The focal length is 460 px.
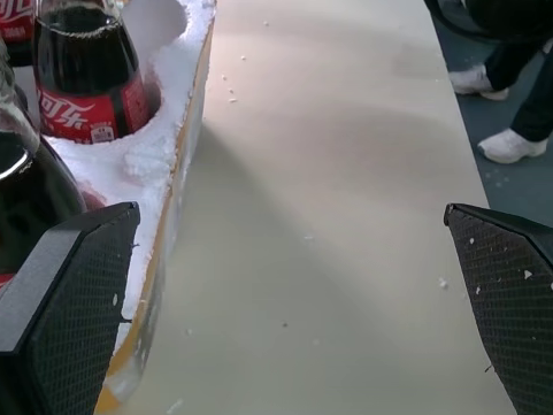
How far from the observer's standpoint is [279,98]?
370mm

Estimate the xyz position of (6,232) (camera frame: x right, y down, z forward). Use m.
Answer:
(-0.078, 0.007, 0.127)

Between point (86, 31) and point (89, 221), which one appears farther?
point (86, 31)

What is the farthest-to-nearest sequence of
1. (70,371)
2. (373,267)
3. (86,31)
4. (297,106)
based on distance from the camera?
(297,106), (373,267), (86,31), (70,371)

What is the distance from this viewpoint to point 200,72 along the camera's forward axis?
9.44 inches

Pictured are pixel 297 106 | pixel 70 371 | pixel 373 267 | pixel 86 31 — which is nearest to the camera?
pixel 70 371

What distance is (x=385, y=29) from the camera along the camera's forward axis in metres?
0.474

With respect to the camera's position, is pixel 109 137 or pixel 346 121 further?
pixel 346 121

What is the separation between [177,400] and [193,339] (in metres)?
0.030

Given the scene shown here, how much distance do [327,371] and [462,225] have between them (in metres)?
0.163

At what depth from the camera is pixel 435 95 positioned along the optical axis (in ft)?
1.358

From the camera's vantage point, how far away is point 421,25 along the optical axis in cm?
49.2

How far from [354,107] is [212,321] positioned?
0.730 ft

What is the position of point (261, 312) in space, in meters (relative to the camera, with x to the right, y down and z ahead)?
(-0.008, 0.057, 0.254)

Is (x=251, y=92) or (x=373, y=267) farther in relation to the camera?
(x=251, y=92)

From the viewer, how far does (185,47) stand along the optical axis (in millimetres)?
230

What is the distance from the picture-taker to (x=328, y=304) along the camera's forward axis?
264 millimetres

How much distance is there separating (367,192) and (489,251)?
0.781 ft

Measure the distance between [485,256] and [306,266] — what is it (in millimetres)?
191

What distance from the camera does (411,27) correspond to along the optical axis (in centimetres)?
48.6

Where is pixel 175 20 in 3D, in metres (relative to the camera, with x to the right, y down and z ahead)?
(-0.059, -0.109, 0.255)

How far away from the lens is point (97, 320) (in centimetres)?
7.7

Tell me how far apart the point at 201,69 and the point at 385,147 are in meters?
0.172
